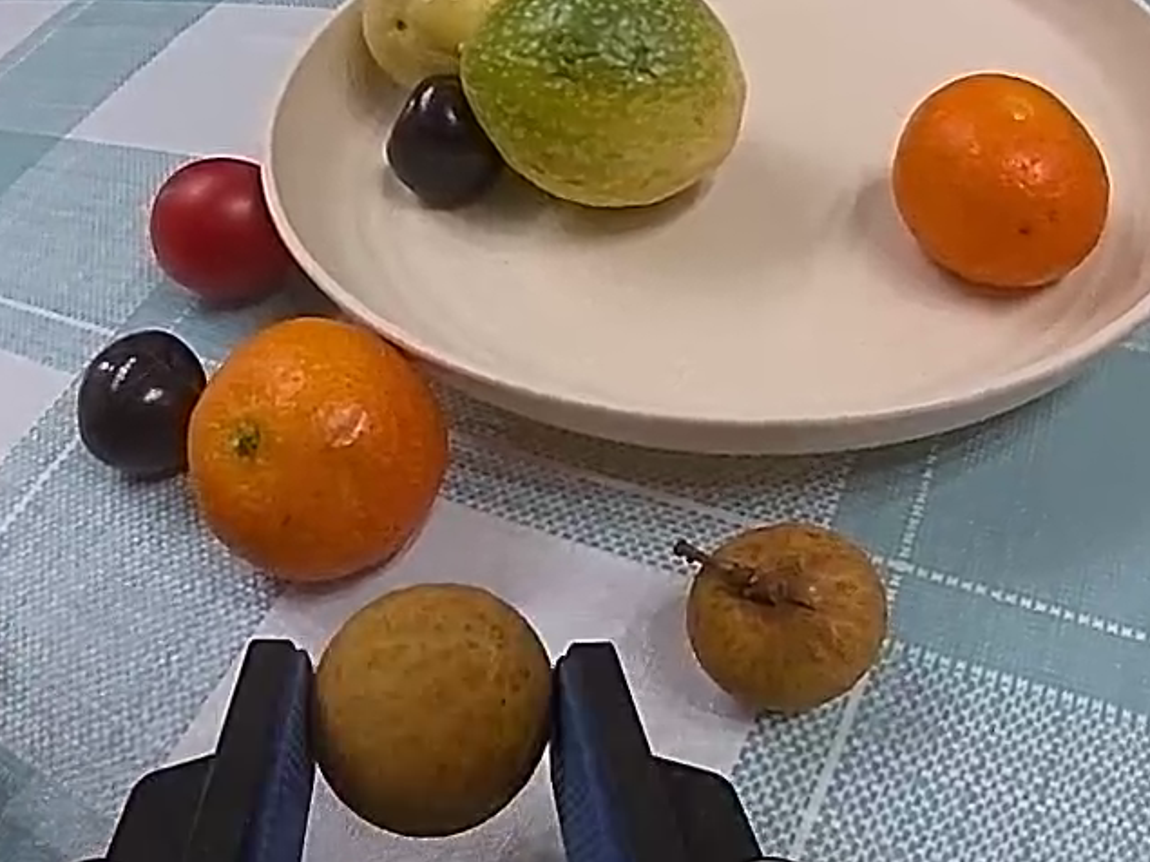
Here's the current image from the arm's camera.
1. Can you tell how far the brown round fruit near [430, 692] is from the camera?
11.1 cm
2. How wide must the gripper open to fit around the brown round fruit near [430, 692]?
2.4 cm
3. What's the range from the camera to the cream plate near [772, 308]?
19.3 cm
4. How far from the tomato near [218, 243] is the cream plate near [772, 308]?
10.7 cm
